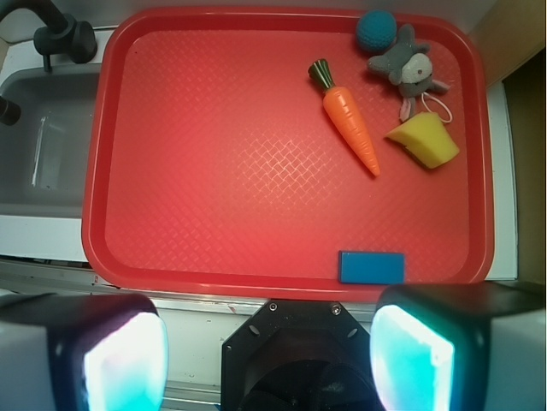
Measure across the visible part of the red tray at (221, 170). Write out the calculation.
True span ≈ 41.3 cm
Edges: (91, 145), (490, 162)
Apparent span = √((490 - 91)² + (162 - 145)²) = 399 px
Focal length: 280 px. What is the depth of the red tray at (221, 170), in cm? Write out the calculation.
Depth = focal length · true span / apparent span = 280 · 41.3 / 399 = 29.0 cm
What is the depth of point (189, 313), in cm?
28.6
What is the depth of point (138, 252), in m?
0.288
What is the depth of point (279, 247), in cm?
28.3
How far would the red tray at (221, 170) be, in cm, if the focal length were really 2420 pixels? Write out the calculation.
Depth = focal length · true span / apparent span = 2420 · 41.3 / 399 = 250.5 cm
